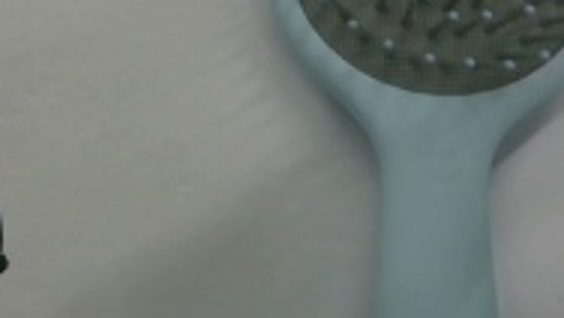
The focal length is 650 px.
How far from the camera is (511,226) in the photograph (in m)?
0.145

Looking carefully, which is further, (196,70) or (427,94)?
(196,70)

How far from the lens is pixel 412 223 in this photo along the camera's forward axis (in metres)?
0.131

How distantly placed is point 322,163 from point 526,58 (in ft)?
0.158

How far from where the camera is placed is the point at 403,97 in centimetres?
13.0

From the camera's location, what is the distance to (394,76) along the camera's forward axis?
0.424 feet

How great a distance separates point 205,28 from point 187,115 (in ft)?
0.072

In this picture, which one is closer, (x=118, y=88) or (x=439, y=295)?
(x=439, y=295)

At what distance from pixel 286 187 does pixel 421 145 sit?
0.105ft

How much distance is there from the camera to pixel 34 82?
0.495 ft

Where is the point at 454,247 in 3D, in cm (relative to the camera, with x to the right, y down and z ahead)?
(3.3, 1.7, 13.0)

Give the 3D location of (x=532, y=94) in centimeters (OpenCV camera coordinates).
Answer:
(5.2, -1.4, 13.6)

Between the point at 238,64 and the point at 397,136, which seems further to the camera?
the point at 238,64

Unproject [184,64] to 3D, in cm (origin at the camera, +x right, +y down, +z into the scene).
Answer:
(-2.3, -2.2, 15.2)

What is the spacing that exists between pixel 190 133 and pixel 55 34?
0.042 m

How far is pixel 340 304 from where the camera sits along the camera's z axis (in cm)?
14.2

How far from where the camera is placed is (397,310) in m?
0.129

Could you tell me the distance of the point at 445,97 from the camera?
5.13 inches

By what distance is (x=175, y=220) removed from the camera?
0.145 metres

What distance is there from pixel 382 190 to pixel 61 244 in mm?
70

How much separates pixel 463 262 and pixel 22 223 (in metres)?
0.093
